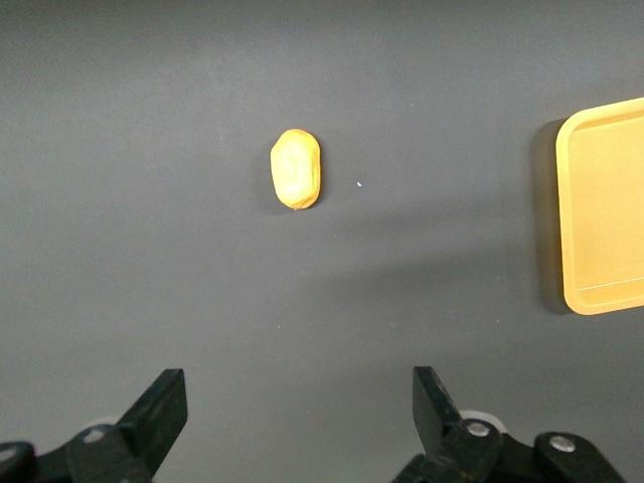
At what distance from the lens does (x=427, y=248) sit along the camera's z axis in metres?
0.519

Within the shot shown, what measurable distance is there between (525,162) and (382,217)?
19.2 cm

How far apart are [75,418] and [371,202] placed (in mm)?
545

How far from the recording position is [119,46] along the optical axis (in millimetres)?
459

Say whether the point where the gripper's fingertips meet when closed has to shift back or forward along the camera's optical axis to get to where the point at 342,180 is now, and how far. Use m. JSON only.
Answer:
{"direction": "forward", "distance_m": 0.334}

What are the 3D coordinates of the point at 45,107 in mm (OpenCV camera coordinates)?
(-344, -171, 476)

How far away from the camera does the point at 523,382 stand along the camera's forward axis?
0.569 m

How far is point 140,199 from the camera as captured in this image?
0.504 metres

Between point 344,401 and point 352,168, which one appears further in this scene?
point 344,401

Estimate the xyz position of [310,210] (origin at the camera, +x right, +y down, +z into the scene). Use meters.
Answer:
(-0.019, -0.045, 0.507)

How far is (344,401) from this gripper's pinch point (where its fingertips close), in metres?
0.448

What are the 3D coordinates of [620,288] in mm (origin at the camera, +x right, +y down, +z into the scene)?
(401, 58, 525)

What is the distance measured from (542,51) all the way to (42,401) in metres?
0.832

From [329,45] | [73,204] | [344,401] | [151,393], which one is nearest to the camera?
[151,393]

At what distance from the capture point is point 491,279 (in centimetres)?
52.9

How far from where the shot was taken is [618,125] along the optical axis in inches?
18.75

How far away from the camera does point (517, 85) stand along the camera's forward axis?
469 mm

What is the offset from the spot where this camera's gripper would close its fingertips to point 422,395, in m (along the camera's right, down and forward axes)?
(0.044, -0.010, -0.029)

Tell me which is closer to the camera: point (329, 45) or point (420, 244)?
point (329, 45)

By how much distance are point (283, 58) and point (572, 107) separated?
14.06 inches

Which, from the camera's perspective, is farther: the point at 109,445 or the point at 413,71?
the point at 413,71

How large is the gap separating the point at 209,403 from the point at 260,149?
0.377m

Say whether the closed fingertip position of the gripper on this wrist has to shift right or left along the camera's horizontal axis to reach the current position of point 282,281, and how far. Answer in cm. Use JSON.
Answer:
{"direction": "left", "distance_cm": 4.8}

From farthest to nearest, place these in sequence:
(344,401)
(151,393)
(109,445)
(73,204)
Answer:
(344,401), (73,204), (151,393), (109,445)

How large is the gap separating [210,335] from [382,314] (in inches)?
9.61

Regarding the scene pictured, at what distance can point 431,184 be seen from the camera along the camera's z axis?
49.8 centimetres

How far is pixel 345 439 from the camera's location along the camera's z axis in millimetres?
593
